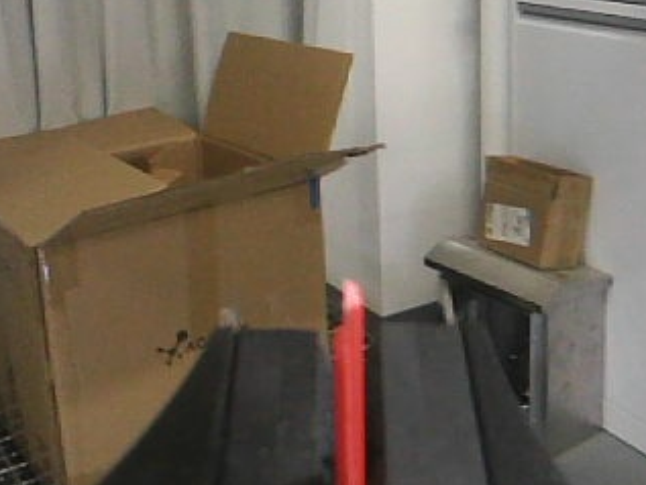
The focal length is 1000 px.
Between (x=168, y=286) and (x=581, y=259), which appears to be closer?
(x=168, y=286)

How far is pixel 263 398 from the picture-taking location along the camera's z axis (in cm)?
9.4

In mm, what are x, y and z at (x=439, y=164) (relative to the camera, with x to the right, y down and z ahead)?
(269, -182, 2314)

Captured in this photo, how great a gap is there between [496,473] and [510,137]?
2.13 m

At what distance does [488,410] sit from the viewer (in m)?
0.09

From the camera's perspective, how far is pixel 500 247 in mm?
2043

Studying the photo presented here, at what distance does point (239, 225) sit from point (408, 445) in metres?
1.49

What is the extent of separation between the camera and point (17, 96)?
6.310 feet

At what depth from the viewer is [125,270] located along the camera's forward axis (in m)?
1.48

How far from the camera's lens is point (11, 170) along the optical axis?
1.71 m

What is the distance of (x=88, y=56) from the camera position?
1969mm

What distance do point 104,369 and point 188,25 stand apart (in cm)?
79.9

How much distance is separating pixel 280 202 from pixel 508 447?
1.52m

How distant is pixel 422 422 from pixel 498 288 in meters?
1.89

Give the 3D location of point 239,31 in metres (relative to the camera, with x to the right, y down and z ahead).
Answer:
(-0.173, -0.435, 2.047)

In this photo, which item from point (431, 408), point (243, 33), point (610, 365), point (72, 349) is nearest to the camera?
point (431, 408)

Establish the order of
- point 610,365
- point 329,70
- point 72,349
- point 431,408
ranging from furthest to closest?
point 610,365 > point 329,70 > point 72,349 > point 431,408

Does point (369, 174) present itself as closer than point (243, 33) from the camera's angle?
No

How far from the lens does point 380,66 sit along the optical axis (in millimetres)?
2167

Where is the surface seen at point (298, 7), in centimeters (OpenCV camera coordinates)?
(-5.2, -49.8, 208.8)

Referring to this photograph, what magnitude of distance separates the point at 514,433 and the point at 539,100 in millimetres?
2028

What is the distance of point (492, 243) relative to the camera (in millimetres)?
2060

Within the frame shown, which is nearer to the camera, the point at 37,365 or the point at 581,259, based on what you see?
the point at 37,365
